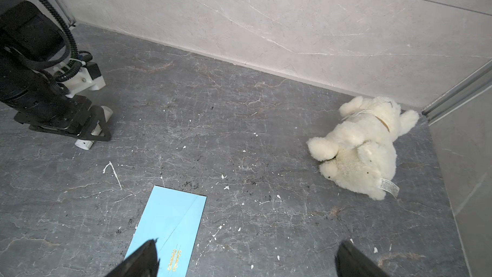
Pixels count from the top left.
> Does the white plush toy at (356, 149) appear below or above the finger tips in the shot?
above
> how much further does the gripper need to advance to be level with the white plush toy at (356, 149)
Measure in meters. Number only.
0.242
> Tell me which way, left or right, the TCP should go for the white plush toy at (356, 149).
right
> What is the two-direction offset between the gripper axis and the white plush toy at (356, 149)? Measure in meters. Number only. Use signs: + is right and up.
0.210, -0.077
